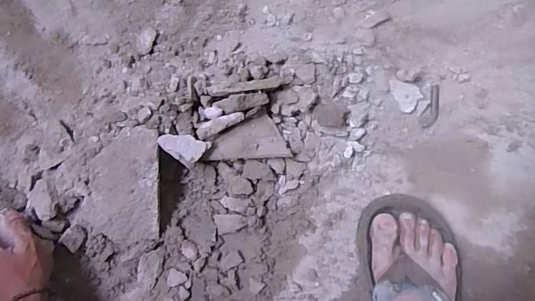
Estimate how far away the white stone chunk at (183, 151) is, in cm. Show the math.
Opposite edges: (160, 135), (197, 162)
Real span ≈ 5.4 cm
Span in the image = √((197 - 160)² + (162 - 135)²) = 46 px
Focal length ≈ 390 px
Distance from the camera = focal length · real span / span in the image = 390 · 5.4 / 46 = 45.8 cm
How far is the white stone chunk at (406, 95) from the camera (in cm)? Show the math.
Opposite edges: (393, 78), (412, 113)
Real span ≈ 5.0 cm
Span in the image = √((412 - 393)² + (113 - 78)²) = 40 px
Distance from the camera = focal length · real span / span in the image = 390 · 5.0 / 40 = 48.8 cm
